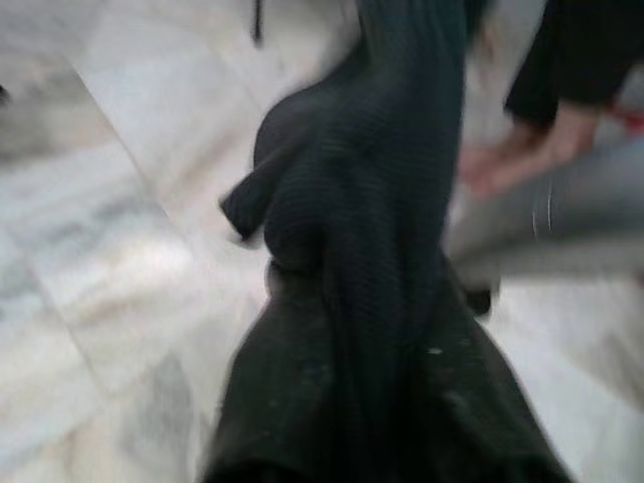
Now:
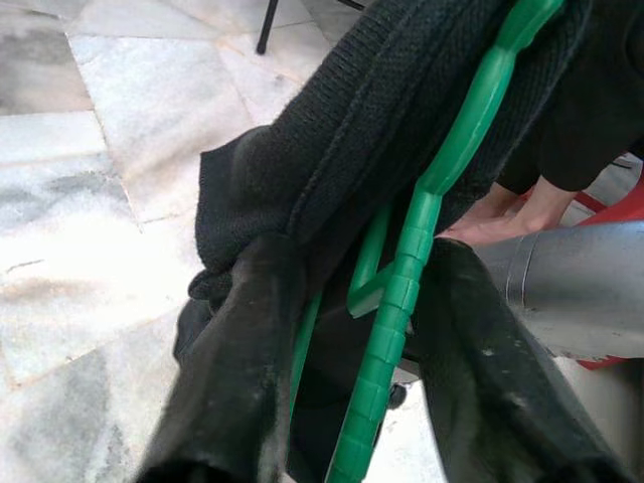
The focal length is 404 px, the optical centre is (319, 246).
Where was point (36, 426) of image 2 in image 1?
[136, 428]
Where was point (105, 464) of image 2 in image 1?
[200, 451]
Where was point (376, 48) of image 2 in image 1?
moved
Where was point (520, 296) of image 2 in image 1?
[544, 227]
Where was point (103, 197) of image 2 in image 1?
[145, 217]
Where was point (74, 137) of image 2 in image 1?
[108, 167]
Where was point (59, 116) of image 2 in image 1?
[90, 150]
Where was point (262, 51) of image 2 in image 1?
[259, 44]
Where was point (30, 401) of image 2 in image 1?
[126, 408]
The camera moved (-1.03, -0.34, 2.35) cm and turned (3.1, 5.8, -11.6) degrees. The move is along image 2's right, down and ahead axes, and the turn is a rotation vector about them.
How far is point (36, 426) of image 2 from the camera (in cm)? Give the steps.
In image 1: (136, 428)
Lens distortion: small
Corrected for the turn = (136, 428) rotated by (-3.1, -5.8, 11.6) degrees = (40, 418)
Shift in y = 418 − 426 = -8 px, too small to triangulate
Estimated depth ≈ 61.0 cm
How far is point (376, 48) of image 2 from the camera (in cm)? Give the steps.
In image 1: it moved, so can't triangulate
Estimated depth ≈ 7.0 cm
